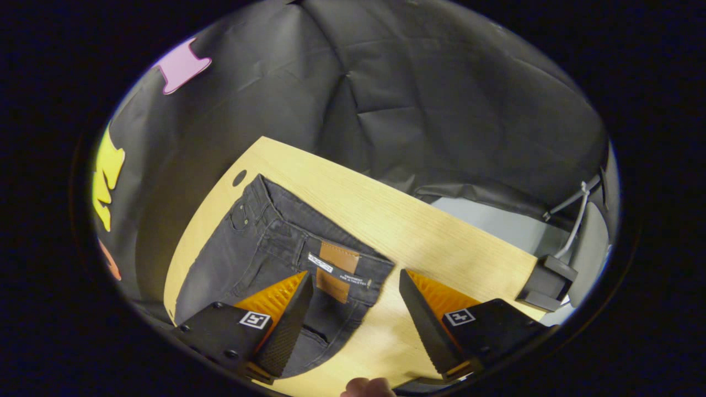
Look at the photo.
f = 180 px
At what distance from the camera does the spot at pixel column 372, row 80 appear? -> 20.2 inches
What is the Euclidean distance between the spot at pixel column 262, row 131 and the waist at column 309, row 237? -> 19.9 inches
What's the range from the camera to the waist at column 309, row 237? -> 7.2 inches
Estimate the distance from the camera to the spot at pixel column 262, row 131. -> 19.3 inches
